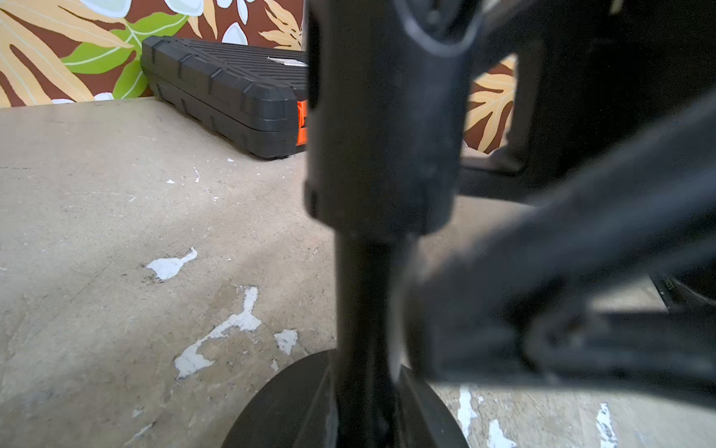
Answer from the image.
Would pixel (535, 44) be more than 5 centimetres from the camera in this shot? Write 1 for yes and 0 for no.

1

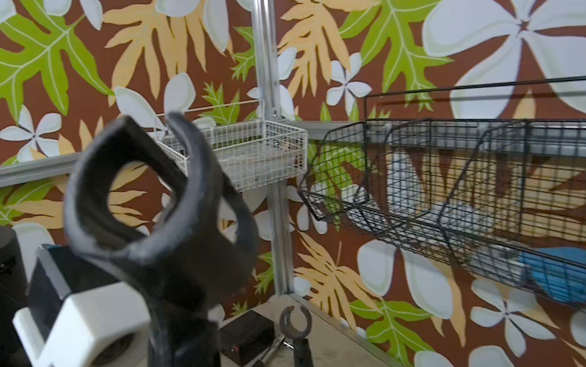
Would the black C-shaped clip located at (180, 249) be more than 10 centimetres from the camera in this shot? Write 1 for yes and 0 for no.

0

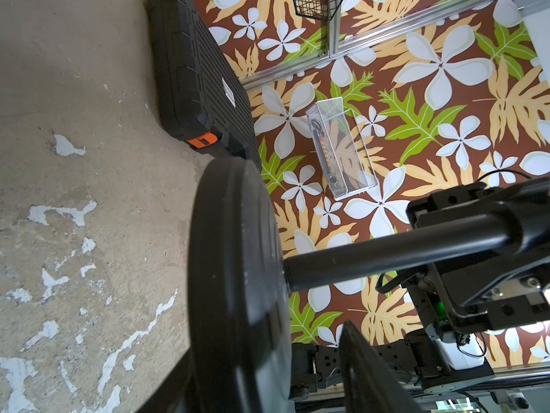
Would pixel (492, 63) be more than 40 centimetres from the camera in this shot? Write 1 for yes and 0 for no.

1

